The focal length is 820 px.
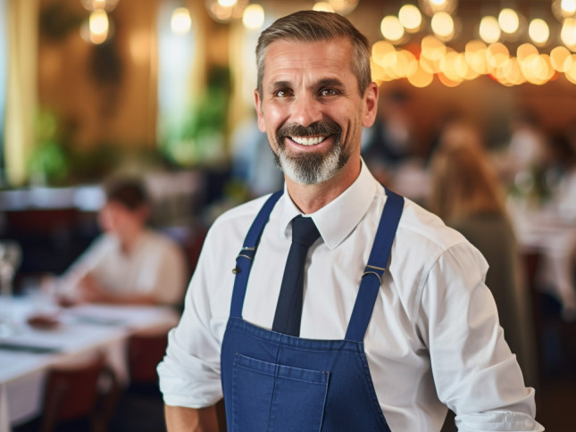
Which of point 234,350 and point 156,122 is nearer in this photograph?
point 234,350

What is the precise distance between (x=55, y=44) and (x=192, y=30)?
391cm

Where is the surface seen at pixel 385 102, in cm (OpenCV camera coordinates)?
(181, -212, 1529)

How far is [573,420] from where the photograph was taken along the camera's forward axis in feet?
16.6

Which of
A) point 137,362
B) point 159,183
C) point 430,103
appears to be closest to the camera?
point 137,362

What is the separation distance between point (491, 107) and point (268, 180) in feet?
32.5

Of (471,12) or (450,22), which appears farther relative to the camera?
(471,12)

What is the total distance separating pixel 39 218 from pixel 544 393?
5141 mm

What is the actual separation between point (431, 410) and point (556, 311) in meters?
4.73

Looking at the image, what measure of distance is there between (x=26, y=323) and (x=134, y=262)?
0.77 metres

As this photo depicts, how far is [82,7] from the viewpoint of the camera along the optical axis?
1030 cm

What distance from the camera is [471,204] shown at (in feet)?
13.0

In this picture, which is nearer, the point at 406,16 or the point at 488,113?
the point at 406,16

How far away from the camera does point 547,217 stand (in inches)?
291

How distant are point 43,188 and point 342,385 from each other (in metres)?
8.38

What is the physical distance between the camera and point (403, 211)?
1.69 meters

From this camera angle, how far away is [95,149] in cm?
1063

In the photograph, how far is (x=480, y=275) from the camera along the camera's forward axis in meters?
1.57

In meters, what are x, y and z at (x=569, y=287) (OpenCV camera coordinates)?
(2.09, 0.53, 6.06)

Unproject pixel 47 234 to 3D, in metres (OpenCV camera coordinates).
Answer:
(-2.42, 0.18, 8.41)

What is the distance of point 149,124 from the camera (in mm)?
12702

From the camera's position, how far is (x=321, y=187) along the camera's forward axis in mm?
1746

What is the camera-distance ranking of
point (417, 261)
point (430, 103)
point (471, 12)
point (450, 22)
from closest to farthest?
point (417, 261), point (450, 22), point (471, 12), point (430, 103)
